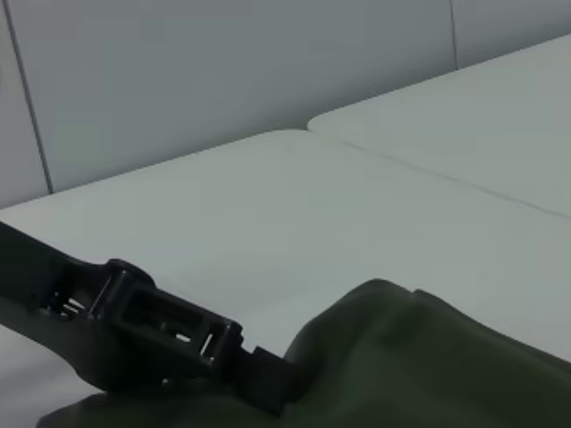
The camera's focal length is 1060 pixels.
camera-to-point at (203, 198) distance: 0.73m
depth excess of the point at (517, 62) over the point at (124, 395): 0.46m
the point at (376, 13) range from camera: 0.90m
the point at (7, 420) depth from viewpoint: 0.49m
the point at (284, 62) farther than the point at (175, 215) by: 0.16m
